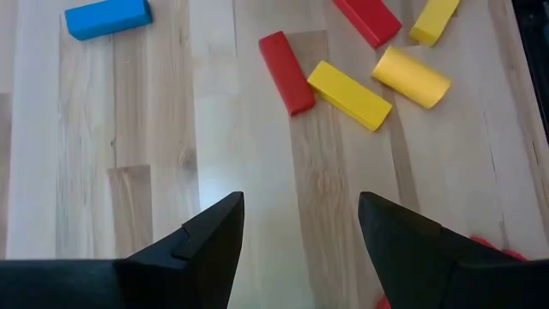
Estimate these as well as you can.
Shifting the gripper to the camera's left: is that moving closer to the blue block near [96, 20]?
yes
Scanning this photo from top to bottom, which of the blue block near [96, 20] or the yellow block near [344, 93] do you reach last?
the yellow block
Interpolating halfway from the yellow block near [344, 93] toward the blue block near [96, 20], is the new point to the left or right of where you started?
left
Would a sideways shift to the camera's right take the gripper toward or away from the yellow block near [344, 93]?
toward
